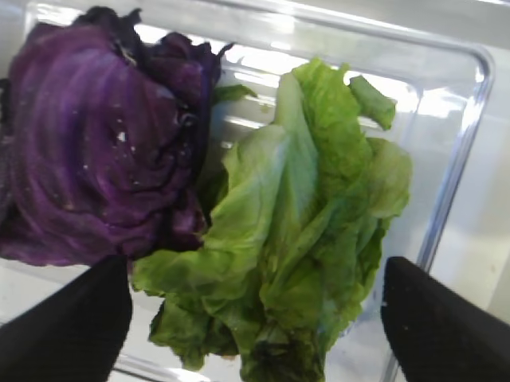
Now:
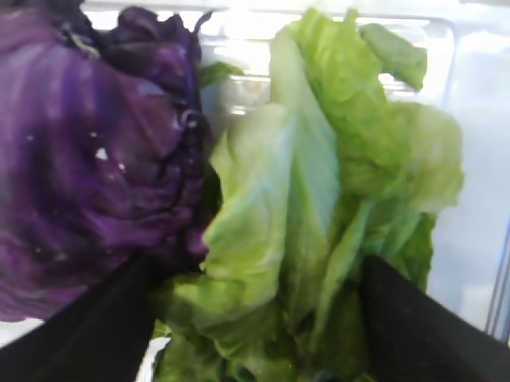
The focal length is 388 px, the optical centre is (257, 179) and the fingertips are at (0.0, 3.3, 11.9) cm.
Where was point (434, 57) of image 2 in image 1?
[403, 106]
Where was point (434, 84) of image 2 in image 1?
[399, 128]
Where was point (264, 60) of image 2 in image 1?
[274, 89]
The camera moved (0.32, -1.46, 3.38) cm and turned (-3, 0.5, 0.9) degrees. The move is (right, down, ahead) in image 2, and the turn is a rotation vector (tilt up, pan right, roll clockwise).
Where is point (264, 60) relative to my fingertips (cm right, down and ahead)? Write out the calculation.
Match in image 1: (274, 89)
Lens distortion: small
With the camera's turn undone = (274, 89) rotated by (3, -0.5, -0.9) degrees = (269, 67)
Parallax in y = 67 - 60 = 7 px, too small to triangulate
Depth ≈ 12.9 cm
Right of the camera = (x - centre x) × depth / focal length = (264 - 257) × 12.9 / 388 = 0.2 cm
Down from the camera = (y - centre y) × depth / focal length = (60 - 179) × 12.9 / 388 = -4.0 cm
From the fingertips = (right, down, depth) - fingertips = (0.2, -4.0, 12.9) - (0.0, 3.3, 11.9) = (0.2, -7.3, 1.0) cm
If I closed now, would that point be between the fingertips? no
